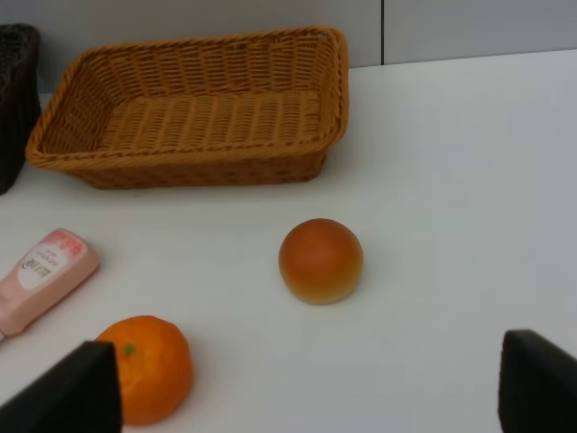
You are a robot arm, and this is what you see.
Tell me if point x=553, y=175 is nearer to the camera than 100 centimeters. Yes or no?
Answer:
yes
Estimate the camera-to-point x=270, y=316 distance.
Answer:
The z-distance from the camera to point x=270, y=316 is 45.1 centimeters.
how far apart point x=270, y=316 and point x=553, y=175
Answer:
As the crow flies, point x=270, y=316 to point x=553, y=175 is 28.6 centimeters.
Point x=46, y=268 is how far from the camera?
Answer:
Along the camera's viewing axis, point x=46, y=268 is 47.5 centimeters out.
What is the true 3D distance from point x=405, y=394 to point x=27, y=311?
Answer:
As the crow flies, point x=405, y=394 to point x=27, y=311 is 29.6 centimeters.
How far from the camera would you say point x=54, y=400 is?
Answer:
The estimated depth of point x=54, y=400 from the camera is 9.1 centimeters.
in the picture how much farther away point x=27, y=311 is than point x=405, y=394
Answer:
The camera's distance to point x=27, y=311 is greater than its distance to point x=405, y=394 by 6.5 centimeters.
